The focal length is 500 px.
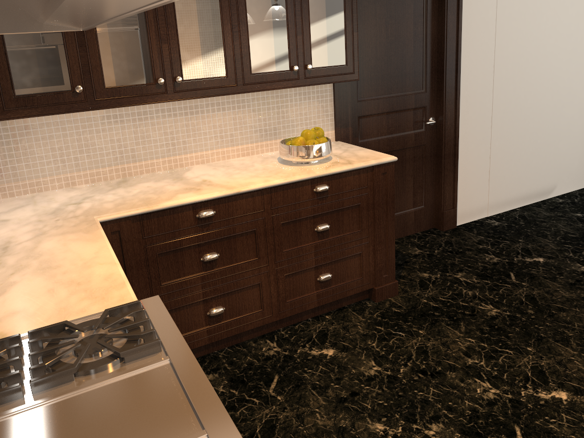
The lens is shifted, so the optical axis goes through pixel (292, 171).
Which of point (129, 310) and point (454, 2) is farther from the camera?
point (454, 2)

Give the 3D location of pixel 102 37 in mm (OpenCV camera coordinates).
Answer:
(-898, -634, 2392)

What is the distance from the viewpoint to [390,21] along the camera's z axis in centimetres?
362

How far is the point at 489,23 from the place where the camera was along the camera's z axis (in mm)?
3964

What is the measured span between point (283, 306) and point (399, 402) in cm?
82

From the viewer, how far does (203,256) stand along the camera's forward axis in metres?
2.53

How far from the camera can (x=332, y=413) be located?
224 centimetres

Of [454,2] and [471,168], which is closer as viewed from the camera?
[454,2]

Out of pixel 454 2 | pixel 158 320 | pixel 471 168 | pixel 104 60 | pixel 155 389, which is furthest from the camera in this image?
pixel 471 168

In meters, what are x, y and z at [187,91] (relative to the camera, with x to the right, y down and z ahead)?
(-0.55, -0.42, 2.63)

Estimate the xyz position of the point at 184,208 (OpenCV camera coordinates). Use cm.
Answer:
(-52, 18, 243)

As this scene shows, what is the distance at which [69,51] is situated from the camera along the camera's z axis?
2.33 m

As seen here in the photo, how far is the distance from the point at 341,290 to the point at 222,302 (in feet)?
2.47

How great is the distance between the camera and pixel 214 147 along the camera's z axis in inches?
121

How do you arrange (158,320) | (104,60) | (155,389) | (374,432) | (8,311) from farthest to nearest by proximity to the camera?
(104,60) > (374,432) > (8,311) > (158,320) > (155,389)

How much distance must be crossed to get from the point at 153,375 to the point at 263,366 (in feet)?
5.11

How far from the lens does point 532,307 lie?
9.74 ft

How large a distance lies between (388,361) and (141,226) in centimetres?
140

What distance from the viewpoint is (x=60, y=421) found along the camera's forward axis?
1.01 metres

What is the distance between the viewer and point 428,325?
285 centimetres

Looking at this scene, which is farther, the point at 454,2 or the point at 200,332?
the point at 454,2

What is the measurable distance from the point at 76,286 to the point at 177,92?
1284 millimetres

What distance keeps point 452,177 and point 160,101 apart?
2528 mm
